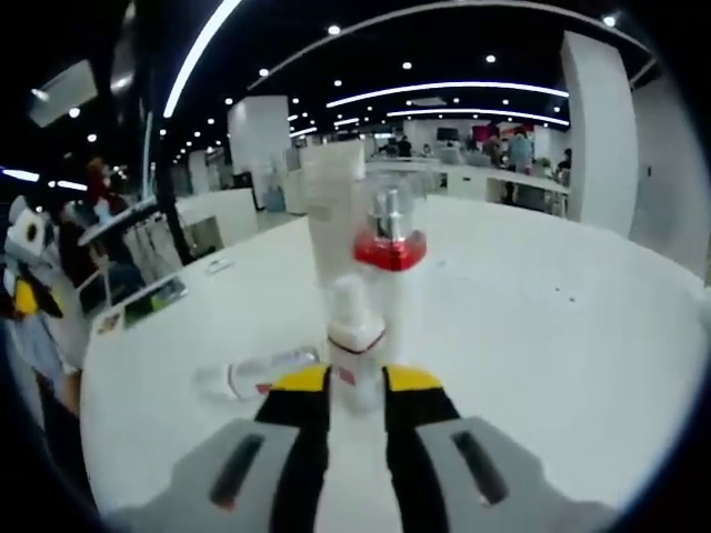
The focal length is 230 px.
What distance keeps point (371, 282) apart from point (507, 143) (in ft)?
13.724

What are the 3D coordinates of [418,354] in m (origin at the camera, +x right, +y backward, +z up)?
(0.059, -0.207, -0.088)

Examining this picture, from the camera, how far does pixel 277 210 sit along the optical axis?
12.992 feet

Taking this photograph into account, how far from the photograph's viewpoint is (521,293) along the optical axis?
265 mm

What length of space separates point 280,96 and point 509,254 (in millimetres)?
5104

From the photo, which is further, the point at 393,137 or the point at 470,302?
the point at 393,137

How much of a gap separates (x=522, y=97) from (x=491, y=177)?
3897 mm

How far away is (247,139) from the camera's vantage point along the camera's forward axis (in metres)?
3.548

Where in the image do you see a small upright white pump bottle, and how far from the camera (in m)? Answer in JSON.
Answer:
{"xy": [354, 344], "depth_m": 0.118}

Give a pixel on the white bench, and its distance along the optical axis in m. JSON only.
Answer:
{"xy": [533, 344], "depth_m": 0.185}

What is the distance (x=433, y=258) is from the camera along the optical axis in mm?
384

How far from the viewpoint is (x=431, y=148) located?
15.839 feet

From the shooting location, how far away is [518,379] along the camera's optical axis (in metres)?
0.155

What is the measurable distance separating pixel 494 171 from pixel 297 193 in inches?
113.46

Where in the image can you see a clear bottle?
(253, 374)

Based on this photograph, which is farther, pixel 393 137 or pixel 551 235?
pixel 393 137

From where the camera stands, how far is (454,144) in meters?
4.488

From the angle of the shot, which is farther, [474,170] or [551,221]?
[474,170]

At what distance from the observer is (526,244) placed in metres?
0.403

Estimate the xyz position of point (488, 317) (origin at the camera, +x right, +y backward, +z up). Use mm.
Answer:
(154, -238, -63)
